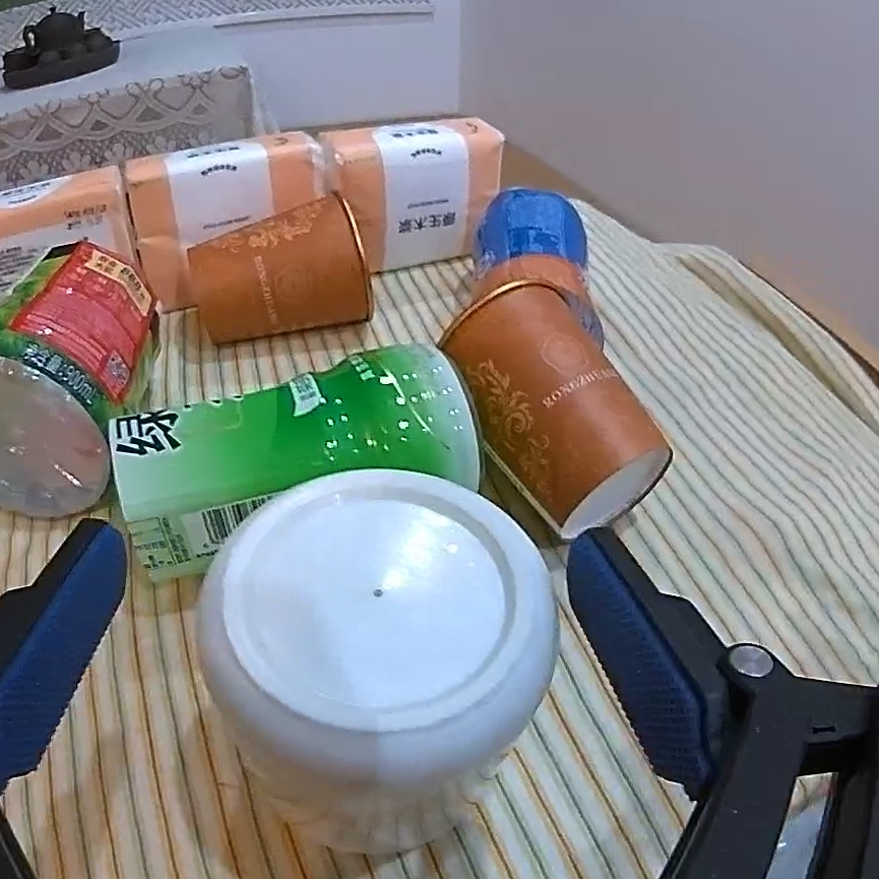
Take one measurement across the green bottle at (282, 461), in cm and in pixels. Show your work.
True span ≈ 11.7 cm
Edge pixels: (116, 506), (471, 411)
Span in pixels = √((471 − 116)² + (506 − 411)²) = 367 px
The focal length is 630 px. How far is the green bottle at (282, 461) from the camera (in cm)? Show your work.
Distance from the camera = focal length × true span ÷ span in pixels = 630 × 11.7 ÷ 367 = 20.1 cm
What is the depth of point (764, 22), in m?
0.726
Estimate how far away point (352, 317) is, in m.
0.324
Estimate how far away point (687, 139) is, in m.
0.981
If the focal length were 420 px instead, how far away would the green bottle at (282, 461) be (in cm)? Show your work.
Distance from the camera = focal length × true span ÷ span in pixels = 420 × 11.7 ÷ 367 = 13.4 cm
